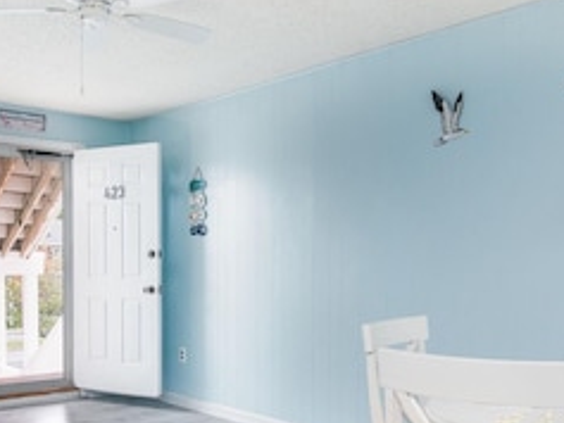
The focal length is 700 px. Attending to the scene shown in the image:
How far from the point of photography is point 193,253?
5610 mm

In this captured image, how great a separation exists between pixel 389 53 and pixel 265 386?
92.0 inches

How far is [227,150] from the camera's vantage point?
5.33 meters

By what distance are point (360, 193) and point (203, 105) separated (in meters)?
1.86

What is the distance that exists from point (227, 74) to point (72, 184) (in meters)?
2.16

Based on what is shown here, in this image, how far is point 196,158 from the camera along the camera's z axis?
563 centimetres

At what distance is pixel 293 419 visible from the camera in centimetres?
454

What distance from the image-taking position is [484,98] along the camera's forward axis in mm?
3628

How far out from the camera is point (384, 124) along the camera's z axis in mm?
4162

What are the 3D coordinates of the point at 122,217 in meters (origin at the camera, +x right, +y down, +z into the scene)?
(-1.30, 0.08, 5.84)

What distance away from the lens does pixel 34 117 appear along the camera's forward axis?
19.6ft

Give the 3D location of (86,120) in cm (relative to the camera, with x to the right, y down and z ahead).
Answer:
(-167, -75, 629)

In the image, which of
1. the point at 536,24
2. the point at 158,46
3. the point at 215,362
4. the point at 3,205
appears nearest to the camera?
the point at 536,24

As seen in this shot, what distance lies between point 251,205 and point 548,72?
7.65ft

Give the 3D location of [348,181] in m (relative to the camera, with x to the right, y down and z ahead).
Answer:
(0.42, -0.16, 4.34)

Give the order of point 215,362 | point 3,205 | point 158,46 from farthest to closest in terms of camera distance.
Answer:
point 3,205
point 215,362
point 158,46

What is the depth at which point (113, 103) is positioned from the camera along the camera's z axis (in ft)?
18.9

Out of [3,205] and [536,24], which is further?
[3,205]

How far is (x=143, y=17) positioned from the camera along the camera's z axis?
3.16 metres

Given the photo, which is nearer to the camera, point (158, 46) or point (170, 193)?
point (158, 46)

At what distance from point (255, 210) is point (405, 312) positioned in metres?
1.52

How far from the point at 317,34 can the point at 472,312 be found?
1724 mm
